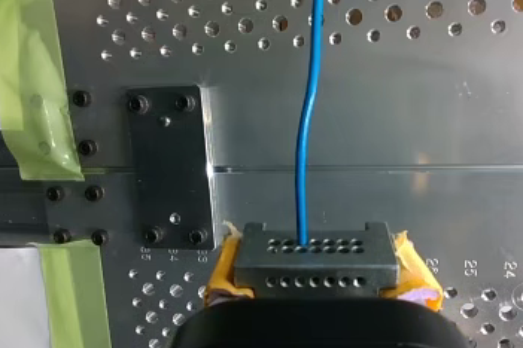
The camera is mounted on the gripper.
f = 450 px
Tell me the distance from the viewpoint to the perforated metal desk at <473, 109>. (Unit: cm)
About 22.9cm.
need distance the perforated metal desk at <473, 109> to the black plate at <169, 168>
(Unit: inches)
approx 6.9in
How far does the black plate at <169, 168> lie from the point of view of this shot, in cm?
Depth: 27.2cm.
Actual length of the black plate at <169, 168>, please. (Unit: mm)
About 99mm, I think.
